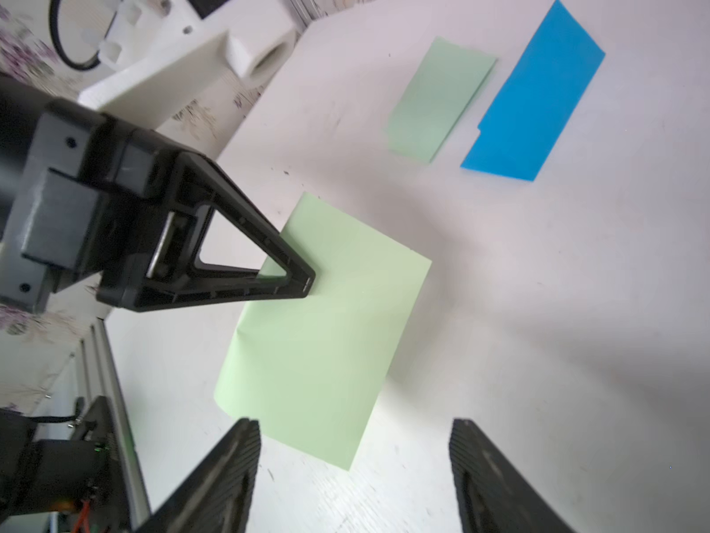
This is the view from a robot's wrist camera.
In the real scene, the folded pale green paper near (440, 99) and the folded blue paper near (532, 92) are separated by 9.4 centimeters, point to point.
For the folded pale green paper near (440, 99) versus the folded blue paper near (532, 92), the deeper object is the folded pale green paper.
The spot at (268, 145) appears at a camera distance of 48.6 centimeters.
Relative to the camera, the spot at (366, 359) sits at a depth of 16.8 centimeters.
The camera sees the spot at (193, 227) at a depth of 13.0 centimeters.
